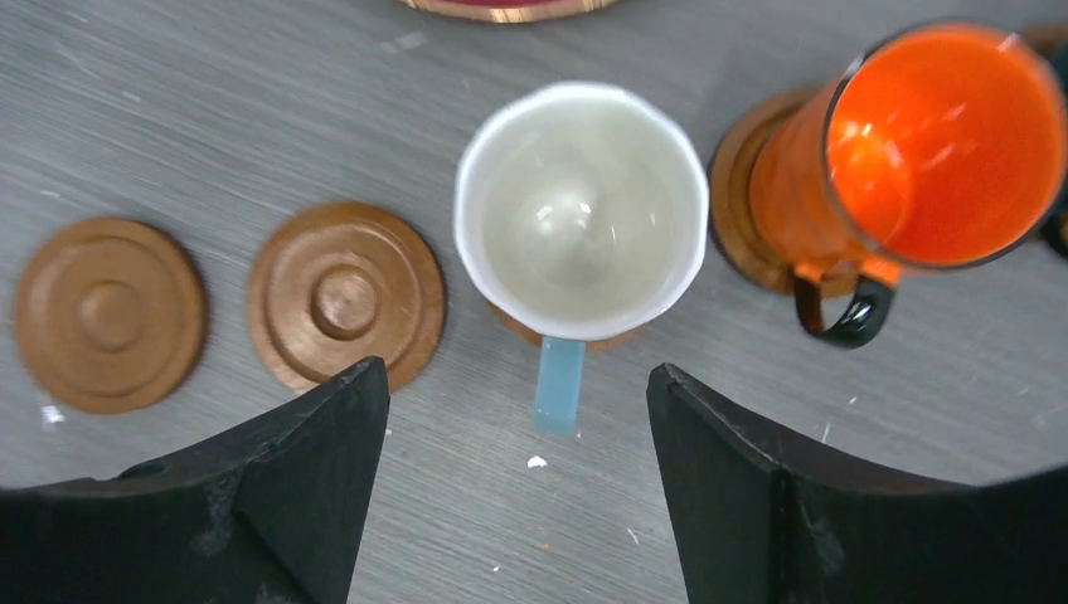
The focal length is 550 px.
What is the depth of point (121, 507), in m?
0.052
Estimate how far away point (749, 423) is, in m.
0.097
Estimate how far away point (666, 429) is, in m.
0.131
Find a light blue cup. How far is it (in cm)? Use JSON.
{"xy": [579, 217], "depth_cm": 19.2}
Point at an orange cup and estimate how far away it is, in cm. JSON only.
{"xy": [906, 179], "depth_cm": 26.7}
